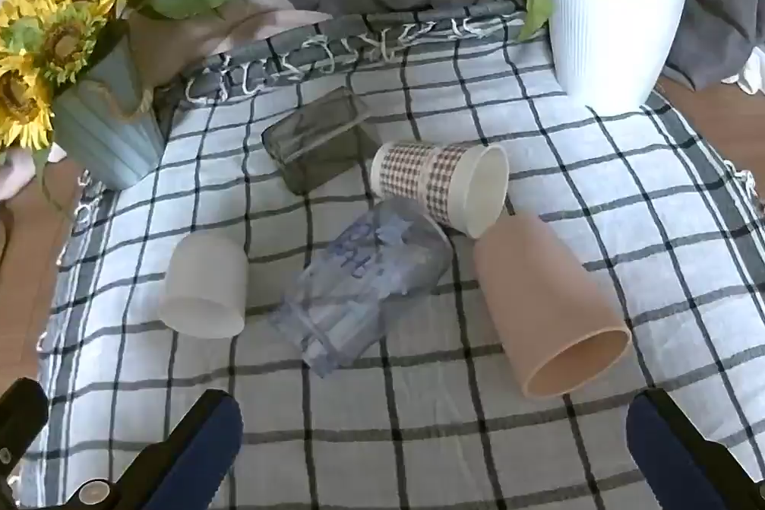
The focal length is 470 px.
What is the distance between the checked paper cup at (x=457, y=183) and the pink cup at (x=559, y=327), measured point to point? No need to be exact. Looks like 5in.
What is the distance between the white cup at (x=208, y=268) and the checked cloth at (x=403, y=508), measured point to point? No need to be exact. Looks like 8in.
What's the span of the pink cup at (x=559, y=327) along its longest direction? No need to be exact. Approximately 5in.
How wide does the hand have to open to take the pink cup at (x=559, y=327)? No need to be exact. 3in wide.
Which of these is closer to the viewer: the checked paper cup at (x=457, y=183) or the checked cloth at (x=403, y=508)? Pretty sure it's the checked cloth.
